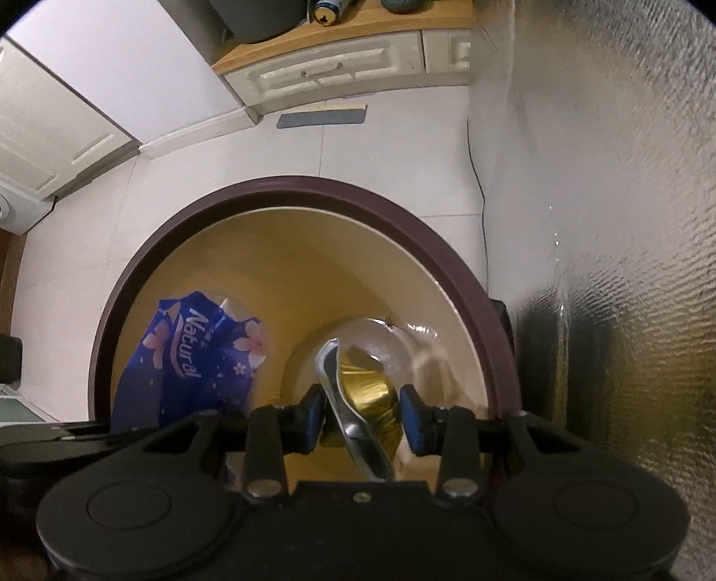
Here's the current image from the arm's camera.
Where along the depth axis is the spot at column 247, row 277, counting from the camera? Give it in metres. 0.225 m
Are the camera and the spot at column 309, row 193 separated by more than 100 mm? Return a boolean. true
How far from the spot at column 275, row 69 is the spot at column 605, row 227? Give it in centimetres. 81.0 cm
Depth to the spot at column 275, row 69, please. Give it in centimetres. 63.7 cm
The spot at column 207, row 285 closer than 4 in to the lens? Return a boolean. false
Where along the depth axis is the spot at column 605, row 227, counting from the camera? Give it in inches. 6.3 in
